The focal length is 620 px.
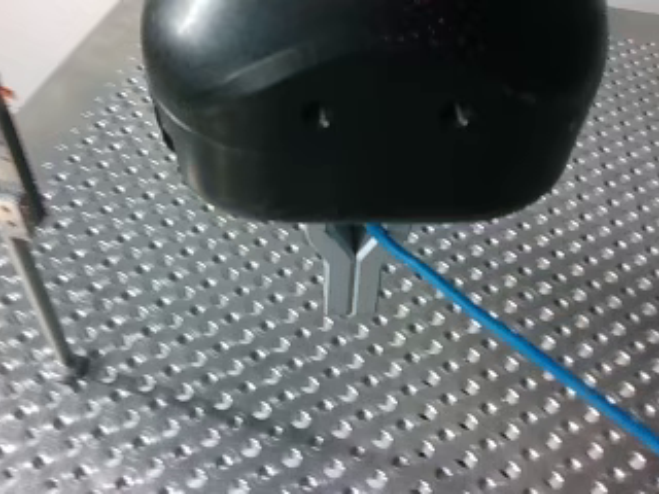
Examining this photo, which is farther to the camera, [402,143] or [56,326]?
[56,326]

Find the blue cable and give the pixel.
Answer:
(519, 344)

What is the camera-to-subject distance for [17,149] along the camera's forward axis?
0.692ft

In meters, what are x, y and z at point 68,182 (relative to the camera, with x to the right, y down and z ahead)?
(-0.171, -0.043, 0.407)

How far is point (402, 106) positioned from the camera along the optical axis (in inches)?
3.12

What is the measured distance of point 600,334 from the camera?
36.0 centimetres

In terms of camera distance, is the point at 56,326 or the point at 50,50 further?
the point at 50,50

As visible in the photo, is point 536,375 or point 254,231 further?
point 254,231

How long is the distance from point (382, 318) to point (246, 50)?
29.0 centimetres

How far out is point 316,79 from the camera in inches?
2.98

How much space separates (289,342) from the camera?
1.103 feet

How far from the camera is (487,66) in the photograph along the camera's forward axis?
0.076 meters

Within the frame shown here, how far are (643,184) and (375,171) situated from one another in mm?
431

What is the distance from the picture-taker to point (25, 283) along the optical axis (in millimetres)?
261

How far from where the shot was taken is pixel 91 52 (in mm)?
518

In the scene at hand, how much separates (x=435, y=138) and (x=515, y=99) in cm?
1.1

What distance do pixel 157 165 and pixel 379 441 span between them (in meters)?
0.241

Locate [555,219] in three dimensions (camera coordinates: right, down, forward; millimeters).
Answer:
(149, -18, 424)
